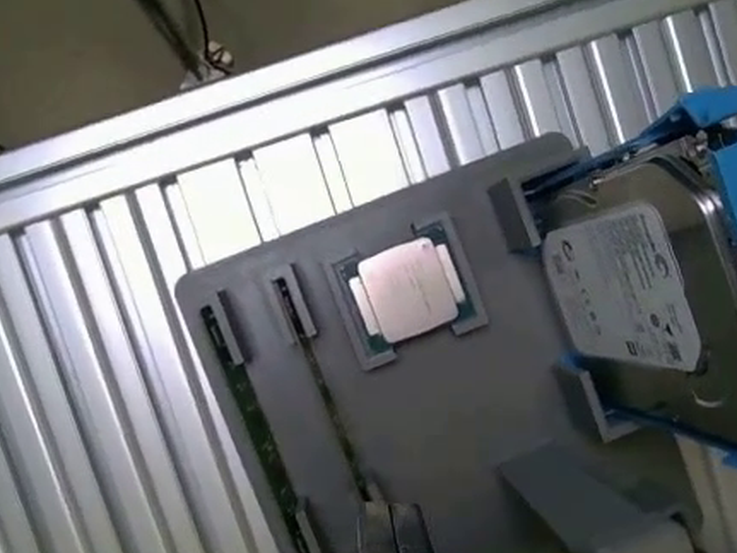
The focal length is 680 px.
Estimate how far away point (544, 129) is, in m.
0.333
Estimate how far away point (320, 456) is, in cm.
33.0
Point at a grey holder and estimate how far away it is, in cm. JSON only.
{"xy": [476, 428], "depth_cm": 33.1}
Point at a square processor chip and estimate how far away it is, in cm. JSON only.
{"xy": [407, 290], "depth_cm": 31.5}
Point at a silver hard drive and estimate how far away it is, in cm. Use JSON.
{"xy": [645, 293], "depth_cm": 23.3}
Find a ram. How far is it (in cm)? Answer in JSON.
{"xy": [259, 428], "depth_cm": 31.6}
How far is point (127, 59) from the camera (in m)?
1.135
